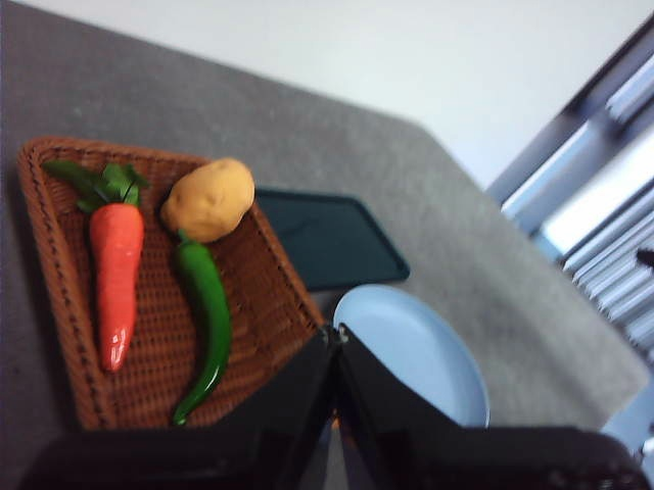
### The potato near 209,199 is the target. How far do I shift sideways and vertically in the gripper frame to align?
0.113m left / 0.036m down

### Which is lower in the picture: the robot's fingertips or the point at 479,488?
the point at 479,488

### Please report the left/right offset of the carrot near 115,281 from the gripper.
0.161m left

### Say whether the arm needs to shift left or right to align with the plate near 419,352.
right

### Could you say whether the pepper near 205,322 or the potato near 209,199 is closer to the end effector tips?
the pepper

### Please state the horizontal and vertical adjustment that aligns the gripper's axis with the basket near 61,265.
0.177m left / 0.047m down

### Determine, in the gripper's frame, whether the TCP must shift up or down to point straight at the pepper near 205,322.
down

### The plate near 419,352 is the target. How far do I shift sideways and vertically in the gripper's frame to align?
0.098m right / 0.237m down

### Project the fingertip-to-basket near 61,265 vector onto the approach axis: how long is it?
0.173m

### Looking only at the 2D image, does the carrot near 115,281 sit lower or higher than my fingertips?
higher

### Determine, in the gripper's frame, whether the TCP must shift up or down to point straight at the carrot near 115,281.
down

